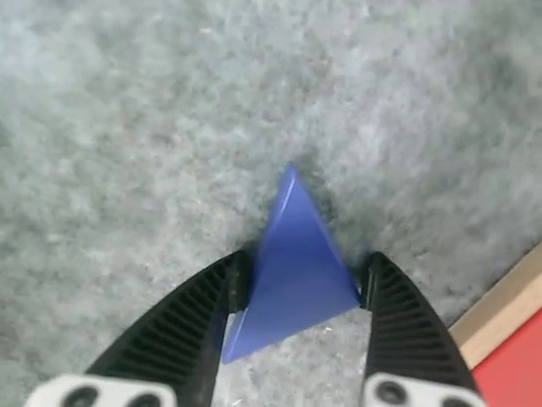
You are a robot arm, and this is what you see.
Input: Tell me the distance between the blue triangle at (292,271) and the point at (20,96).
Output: 101 mm.
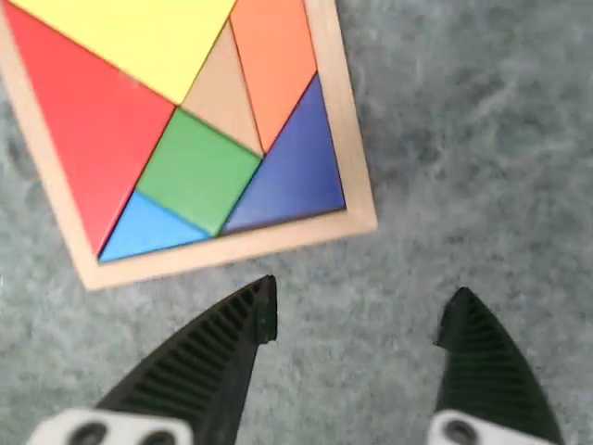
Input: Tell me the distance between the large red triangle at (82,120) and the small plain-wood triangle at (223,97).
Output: 58 mm.
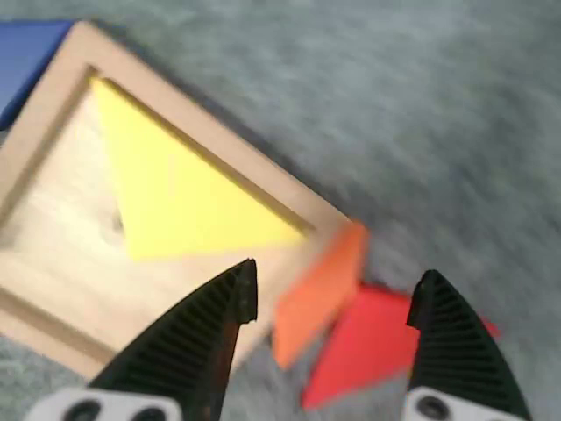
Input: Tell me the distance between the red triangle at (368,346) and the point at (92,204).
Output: 133 mm.
